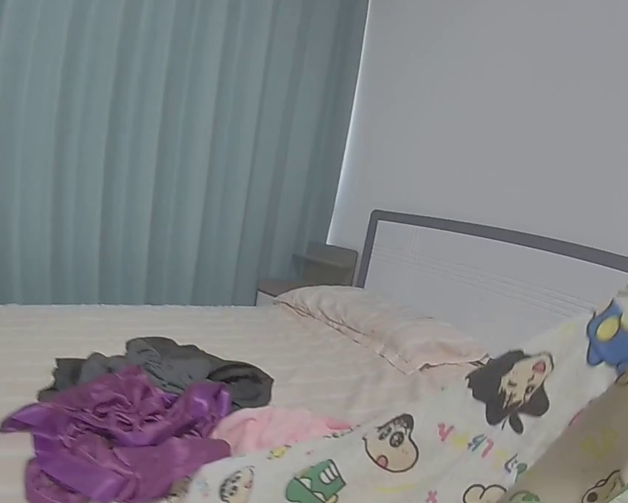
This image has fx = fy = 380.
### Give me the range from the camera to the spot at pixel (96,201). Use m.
~1.31 m.

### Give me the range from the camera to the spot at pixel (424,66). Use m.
~1.62 m.

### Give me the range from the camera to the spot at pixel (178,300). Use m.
~1.56 m.

